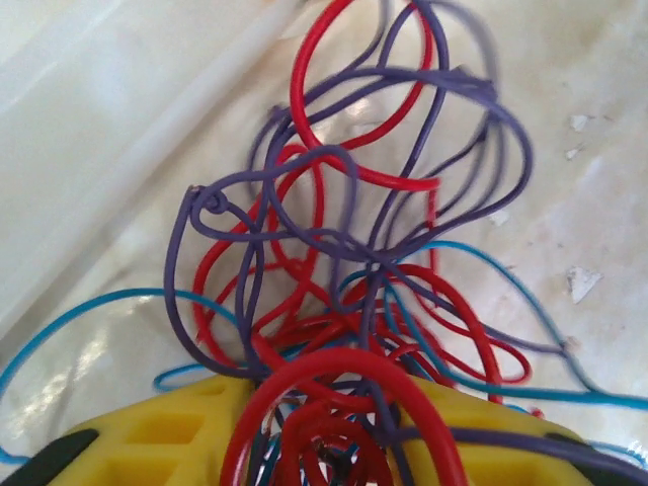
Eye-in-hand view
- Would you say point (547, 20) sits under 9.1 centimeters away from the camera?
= no
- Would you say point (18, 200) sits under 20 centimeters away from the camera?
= yes
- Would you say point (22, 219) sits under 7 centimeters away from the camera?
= no
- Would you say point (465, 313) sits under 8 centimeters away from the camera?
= no
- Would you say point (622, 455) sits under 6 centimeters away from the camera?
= no
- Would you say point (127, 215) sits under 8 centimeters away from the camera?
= no
